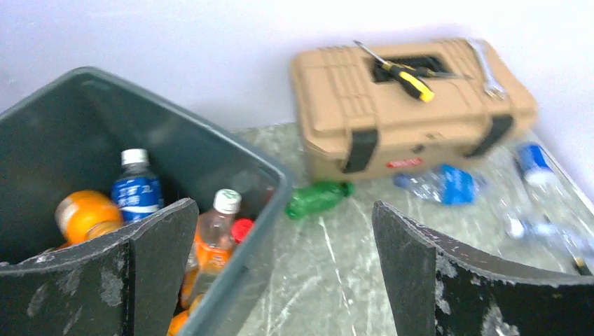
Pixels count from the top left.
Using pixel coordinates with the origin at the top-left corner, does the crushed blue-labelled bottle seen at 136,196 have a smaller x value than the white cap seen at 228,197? Yes.
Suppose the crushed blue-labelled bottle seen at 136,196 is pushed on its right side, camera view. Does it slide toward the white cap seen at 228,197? No.
